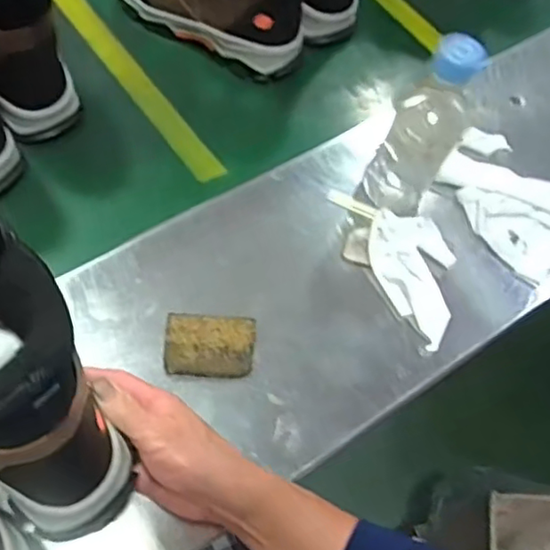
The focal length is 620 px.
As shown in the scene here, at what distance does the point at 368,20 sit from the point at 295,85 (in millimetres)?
161

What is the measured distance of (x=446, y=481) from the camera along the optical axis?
1.02 metres

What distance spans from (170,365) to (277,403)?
0.09 meters

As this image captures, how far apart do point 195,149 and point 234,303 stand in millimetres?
183

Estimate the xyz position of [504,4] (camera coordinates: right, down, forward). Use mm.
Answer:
(300, -356, 876)

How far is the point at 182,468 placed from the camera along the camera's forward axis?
0.38 meters

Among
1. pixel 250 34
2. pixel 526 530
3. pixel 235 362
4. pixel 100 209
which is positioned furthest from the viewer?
pixel 526 530

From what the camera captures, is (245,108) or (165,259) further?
(245,108)

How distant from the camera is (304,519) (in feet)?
1.23

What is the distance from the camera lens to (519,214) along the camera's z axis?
0.60m

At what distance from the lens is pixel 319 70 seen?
0.71 m

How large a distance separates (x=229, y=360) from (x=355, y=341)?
0.11 m

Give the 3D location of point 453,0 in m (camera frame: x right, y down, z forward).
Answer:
(0.227, -0.353, 0.848)

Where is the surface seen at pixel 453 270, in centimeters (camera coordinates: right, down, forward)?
(15.3, -0.3, 55.6)

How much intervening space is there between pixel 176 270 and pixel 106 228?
101 millimetres

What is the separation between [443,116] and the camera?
0.52 m

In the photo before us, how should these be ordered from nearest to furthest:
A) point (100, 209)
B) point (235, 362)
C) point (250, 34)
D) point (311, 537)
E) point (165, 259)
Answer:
1. point (311, 537)
2. point (235, 362)
3. point (165, 259)
4. point (100, 209)
5. point (250, 34)

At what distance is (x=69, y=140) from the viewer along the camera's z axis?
598mm

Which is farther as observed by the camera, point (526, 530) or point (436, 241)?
point (526, 530)

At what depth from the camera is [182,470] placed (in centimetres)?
38.0

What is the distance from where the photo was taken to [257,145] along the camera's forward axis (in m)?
0.67

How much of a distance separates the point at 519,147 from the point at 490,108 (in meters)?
0.05

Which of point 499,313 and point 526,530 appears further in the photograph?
point 526,530
